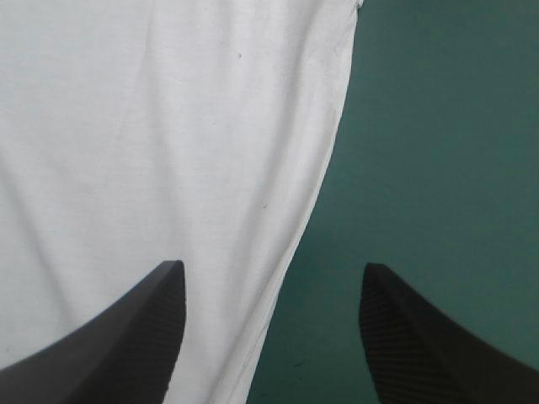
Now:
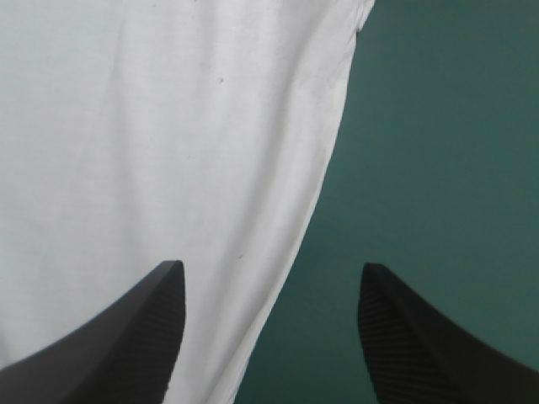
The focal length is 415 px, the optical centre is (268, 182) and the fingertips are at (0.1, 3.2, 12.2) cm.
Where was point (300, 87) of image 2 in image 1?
[309, 57]
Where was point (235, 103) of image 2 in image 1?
[253, 75]
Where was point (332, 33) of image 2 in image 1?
[335, 7]
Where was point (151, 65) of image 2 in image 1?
[178, 45]
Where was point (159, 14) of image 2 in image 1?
[183, 2]
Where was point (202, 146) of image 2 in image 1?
[225, 113]
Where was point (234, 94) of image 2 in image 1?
[251, 67]
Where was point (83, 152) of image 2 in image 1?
[122, 123]
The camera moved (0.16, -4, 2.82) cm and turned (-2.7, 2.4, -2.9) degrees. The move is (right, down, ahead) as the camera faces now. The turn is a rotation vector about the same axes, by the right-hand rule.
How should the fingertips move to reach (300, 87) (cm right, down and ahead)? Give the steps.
In image 1: (309, 57)
Lens distortion: small
Without the rotation = (309, 57) rotated by (2.7, -2.4, 2.9) degrees = (299, 38)
Parallax in y = 38 - 87 = -49 px
Pixels from centre = 38 - 182 = -144 px
Depth = (focal length · move down - pixels from centre · move ahead) / parallax = (415 · (-4) - (-144) · 2.82) / (-49) = (-1660 - (-406.08)) / (-49) = -1253.92 / (-49) = 25.6 cm
Right of the camera = (x - centre x) · depth / focal length = (300 - 268) · 25.6 / 415 = 2.0 cm
Down from the camera = (y - centre y) · depth / focal length = (87 - 182) · 25.6 / 415 = -5.9 cm
From the fingertips = (right, down, depth) - fingertips = (2.0, -5.9, 25.6) - (0.1, 3.2, 12.2) = (1.9, -9.1, 13.4) cm
Would closing now pinch that exact spot? no
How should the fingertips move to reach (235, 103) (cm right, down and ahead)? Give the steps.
In image 1: (253, 75)
Lens distortion: small
Without the rotation = (253, 75) rotated by (2.7, -2.4, 2.9) degrees = (241, 53)
Parallax in y = 53 - 103 = -50 px
Pixels from centre = 53 - 182 = -129 px
Depth = (focal length · move down - pixels from centre · move ahead) / parallax = (415 · (-4) - (-129) · 2.82) / (-50) = (-1660 - (-363.78)) / (-50) = -1296.22 / (-50) = 25.9 cm
Right of the camera = (x - centre x) · depth / focal length = (235 - 268) · 25.9 / 415 = -2.1 cm
Down from the camera = (y - centre y) · depth / focal length = (103 - 182) · 25.9 / 415 = -4.9 cm
From the fingertips = (right, down, depth) - fingertips = (-2.1, -4.9, 25.9) - (0.1, 3.2, 12.2) = (-2.2, -8.1, 13.7) cm
Would closing now pinch that exact spot? no
